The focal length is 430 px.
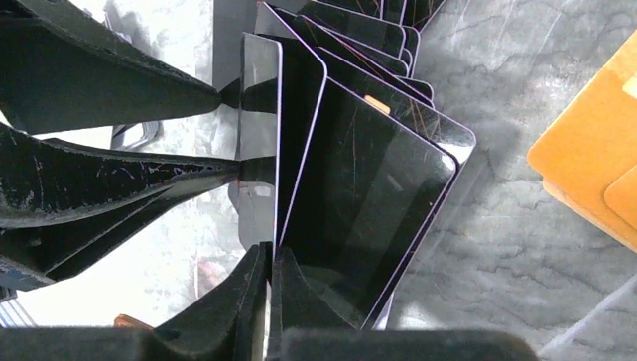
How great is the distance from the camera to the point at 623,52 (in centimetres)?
8.7

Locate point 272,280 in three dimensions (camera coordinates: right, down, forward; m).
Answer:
(-0.012, 0.026, 0.109)

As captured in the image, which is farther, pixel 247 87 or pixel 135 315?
pixel 135 315

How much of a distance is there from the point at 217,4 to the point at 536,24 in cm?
11.5

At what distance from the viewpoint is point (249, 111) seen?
158 millimetres

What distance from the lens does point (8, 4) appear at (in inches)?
3.98

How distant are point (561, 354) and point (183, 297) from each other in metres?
0.188

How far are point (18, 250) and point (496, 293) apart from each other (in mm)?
131

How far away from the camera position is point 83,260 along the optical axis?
147 mm

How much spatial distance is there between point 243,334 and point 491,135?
0.083 meters

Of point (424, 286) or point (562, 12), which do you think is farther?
point (424, 286)

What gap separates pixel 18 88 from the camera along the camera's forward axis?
0.419 feet

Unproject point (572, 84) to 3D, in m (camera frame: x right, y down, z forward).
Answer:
(0.059, -0.022, 0.105)

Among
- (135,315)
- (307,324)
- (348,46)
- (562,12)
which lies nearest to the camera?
(307,324)

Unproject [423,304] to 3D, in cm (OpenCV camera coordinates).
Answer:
(3.4, 4.0, 14.0)

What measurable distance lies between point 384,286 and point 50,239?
10.3 centimetres

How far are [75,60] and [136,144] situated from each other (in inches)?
4.15

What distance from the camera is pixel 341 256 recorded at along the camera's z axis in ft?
0.442

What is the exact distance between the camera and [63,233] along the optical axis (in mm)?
128

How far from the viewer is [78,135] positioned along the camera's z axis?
0.794 feet

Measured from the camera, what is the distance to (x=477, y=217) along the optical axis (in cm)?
12.4

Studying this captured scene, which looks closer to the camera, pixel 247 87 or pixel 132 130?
pixel 247 87

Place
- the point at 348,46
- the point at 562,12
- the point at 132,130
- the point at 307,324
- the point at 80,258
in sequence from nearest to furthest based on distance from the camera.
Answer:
the point at 307,324 → the point at 562,12 → the point at 348,46 → the point at 80,258 → the point at 132,130
